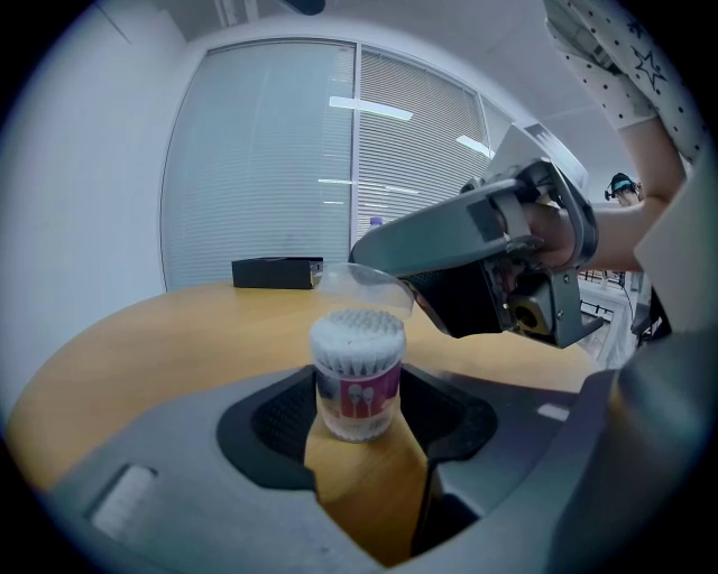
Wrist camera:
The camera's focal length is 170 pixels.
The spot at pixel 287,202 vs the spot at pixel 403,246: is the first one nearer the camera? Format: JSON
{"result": false}
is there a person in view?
Yes, on the right.
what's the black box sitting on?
The black box is on the round wooden-looking table.
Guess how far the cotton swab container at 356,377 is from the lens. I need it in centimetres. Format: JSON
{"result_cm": 7.2}
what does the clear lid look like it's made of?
Clear plastic.
